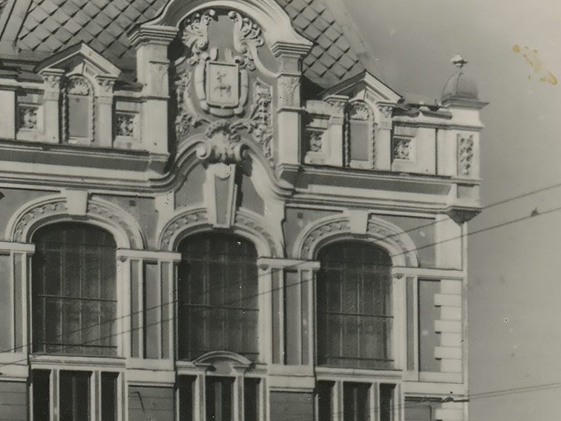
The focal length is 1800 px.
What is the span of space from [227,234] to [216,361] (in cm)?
365

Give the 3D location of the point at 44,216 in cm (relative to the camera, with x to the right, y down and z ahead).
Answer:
(-645, 16, 4910)

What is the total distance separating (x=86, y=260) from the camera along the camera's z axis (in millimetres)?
49604

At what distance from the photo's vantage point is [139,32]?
2000 inches

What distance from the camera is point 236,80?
169ft

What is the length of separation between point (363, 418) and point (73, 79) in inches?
509

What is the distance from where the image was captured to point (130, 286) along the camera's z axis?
1951 inches

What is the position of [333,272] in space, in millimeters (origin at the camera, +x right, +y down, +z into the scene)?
(1534, 1789, 52553)

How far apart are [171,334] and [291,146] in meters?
6.45

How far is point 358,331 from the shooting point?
5262 cm

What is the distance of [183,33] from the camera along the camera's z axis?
169 ft

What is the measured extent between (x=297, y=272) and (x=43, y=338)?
7.63 metres

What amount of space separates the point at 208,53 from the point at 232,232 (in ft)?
16.9

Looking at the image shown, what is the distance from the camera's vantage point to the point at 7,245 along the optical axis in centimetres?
4852

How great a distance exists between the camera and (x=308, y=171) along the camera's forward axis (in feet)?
170

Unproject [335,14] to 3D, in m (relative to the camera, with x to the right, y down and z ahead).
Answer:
(1.70, -6.04, 55.93)

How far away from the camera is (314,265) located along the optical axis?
5167 cm

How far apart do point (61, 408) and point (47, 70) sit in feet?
30.5
